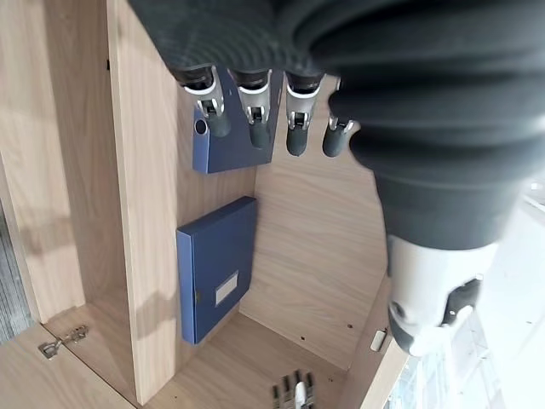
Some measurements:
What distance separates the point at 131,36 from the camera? Around 12.2 inches.
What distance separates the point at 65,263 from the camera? Around 26.3 inches.
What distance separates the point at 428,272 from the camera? Around 2.6 inches.
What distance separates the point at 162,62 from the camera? Around 13.8 inches.
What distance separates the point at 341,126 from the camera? Around 5.7 inches.
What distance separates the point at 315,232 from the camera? Around 24.0 inches.
